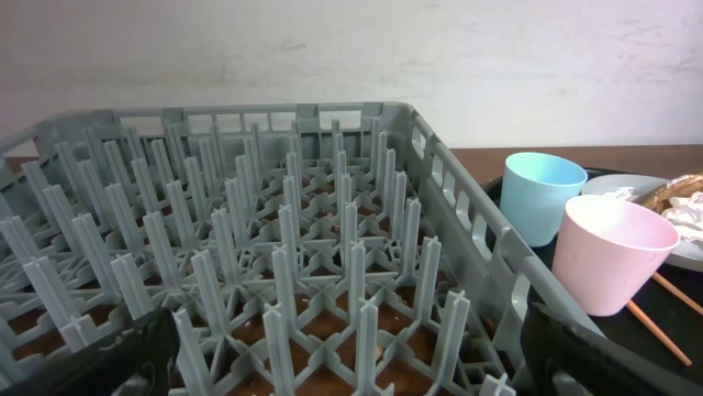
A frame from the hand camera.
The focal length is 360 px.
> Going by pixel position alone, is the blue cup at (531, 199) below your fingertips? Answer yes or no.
No.
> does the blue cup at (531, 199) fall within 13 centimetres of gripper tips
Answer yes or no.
No.
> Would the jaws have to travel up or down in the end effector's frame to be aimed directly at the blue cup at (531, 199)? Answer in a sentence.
It's down.
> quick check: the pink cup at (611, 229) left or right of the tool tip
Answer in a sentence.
The answer is right.
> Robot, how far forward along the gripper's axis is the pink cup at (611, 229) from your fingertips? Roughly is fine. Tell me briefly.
Roughly 20 centimetres.
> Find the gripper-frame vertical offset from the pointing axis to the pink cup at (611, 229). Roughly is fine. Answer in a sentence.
Go 9 centimetres down.
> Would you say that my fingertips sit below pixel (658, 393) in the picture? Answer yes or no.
No.
